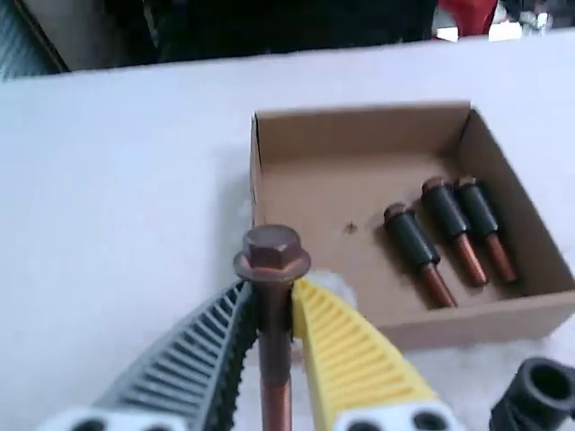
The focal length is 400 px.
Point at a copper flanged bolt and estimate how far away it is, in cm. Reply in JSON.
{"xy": [437, 197], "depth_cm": 25.8}
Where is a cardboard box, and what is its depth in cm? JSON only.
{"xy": [330, 168], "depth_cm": 29.8}
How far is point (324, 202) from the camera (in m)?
0.284
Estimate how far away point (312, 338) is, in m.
0.094
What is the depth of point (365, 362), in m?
0.086
